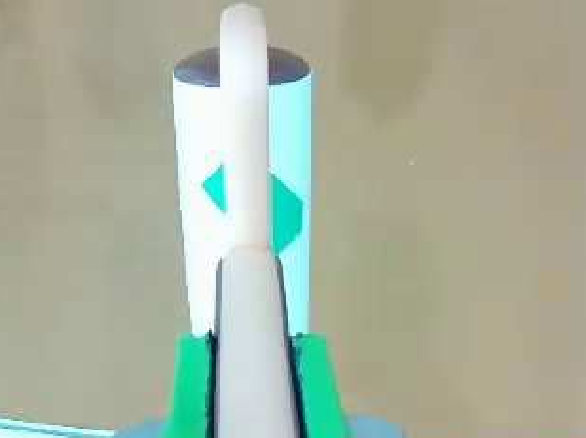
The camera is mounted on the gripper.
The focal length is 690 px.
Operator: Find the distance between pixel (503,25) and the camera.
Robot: about 14.0 inches
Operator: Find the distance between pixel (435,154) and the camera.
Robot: about 15.1 inches
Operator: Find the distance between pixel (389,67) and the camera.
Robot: about 14.6 inches
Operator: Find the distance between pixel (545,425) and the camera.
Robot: about 17.4 inches
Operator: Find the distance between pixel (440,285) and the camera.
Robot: about 16.2 inches
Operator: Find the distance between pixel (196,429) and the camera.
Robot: about 4.9 inches
